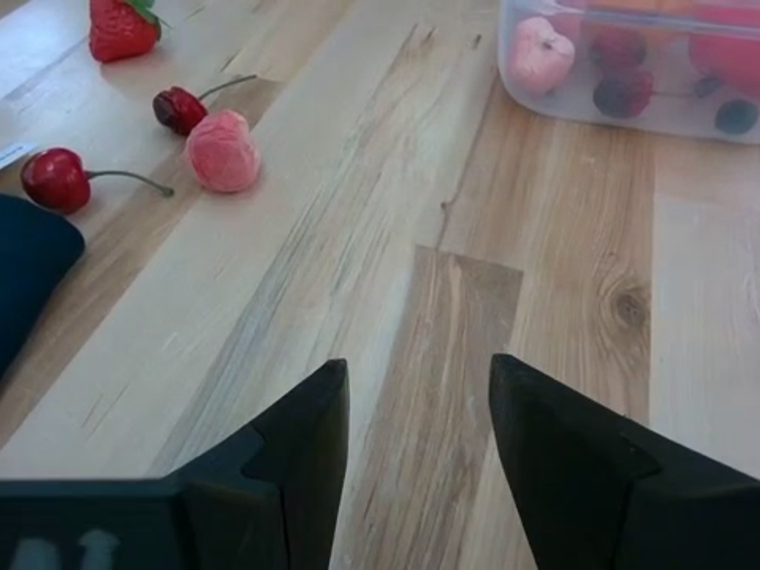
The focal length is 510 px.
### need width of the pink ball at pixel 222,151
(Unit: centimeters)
2.5cm

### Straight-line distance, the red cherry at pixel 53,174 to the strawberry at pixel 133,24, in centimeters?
11.4cm

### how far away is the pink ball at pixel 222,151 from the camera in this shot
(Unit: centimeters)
19.6cm

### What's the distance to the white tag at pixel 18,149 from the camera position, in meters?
0.221m

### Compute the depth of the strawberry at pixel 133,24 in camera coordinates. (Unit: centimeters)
25.9cm

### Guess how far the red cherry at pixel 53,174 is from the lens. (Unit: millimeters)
191mm

